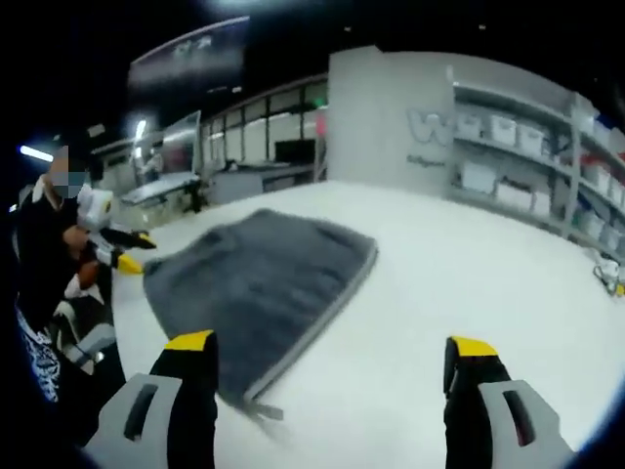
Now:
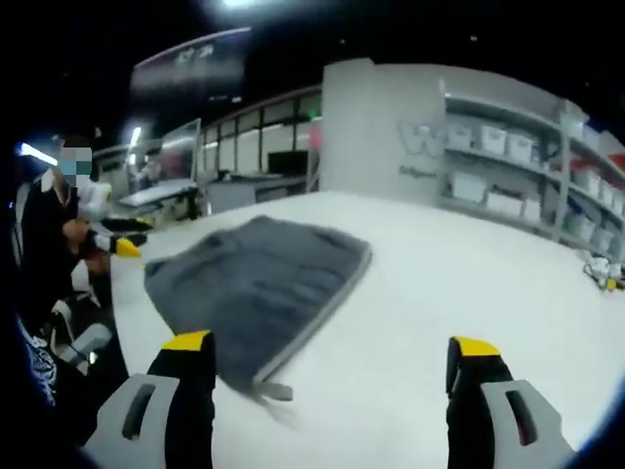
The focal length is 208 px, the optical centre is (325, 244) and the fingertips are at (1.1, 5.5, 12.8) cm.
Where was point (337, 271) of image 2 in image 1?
[339, 271]
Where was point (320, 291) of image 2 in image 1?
[320, 295]
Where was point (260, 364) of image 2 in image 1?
[252, 379]
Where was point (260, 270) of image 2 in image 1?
[258, 270]
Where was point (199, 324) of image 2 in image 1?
[197, 328]
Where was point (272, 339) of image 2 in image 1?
[267, 350]
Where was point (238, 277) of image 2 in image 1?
[236, 278]
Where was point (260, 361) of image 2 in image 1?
[253, 375]
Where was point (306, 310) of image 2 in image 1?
[304, 317]
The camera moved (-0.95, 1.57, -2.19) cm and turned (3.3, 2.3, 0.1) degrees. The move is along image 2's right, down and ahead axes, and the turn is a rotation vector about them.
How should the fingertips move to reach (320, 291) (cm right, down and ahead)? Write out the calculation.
Same point in image 1: (320, 295)
Lens distortion: small
Without the rotation = (320, 295) rotated by (-3.3, -2.3, -0.1) degrees = (312, 308)
Disparity in y = 308 - 291 = 17 px
Pixels from centre = 308 - 244 = 64 px
Depth = (focal length * move down - pixels from centre * move ahead) / disparity = (208 * 1.57 - 64 * (-2.19)) / 17 = (326.56 - (-140.16)) / 17 = 466.72 / 17 = 27.5 cm
Right of the camera: about -0.6 cm
Down from the camera: about 6.4 cm
Offset = (right, down, depth) - fingertips = (-0.6, 6.4, 27.5) - (1.1, 5.5, 12.8) = (-1.7, 0.9, 14.7) cm
If I closed now, would that point be between the fingertips? no
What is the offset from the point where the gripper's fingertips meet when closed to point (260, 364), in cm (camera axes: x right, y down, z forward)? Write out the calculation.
Same point in image 1: (252, 379)
Lens distortion: too large to triangulate
Depth: about 15.7 cm
Right of the camera: about -5.8 cm
Down from the camera: about 10.8 cm
Offset = (right, down, depth) - fingertips = (-5.8, 10.8, 15.7) - (1.1, 5.5, 12.8) = (-6.9, 5.3, 2.9) cm
If I closed now, would that point be between the fingertips? no
